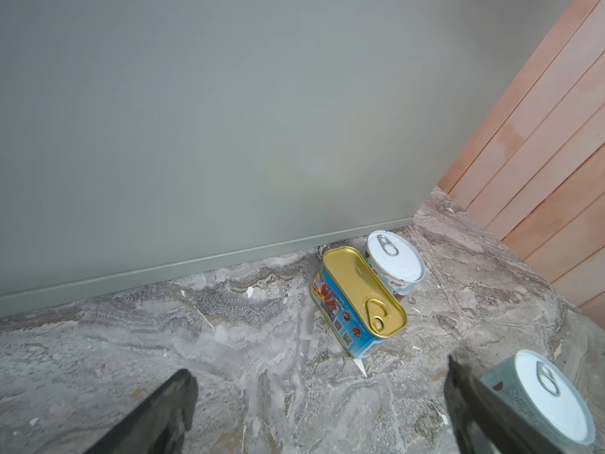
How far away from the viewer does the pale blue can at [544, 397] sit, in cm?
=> I'd say 21.6 cm.
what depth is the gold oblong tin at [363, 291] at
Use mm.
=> It's about 255 mm away.
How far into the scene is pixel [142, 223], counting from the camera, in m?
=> About 0.199 m from the camera.
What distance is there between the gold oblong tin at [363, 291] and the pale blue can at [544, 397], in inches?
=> About 7.3 in apart.
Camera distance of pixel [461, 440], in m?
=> Pixel [461, 440] sits about 0.078 m away.
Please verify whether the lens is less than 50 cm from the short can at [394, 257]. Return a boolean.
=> true
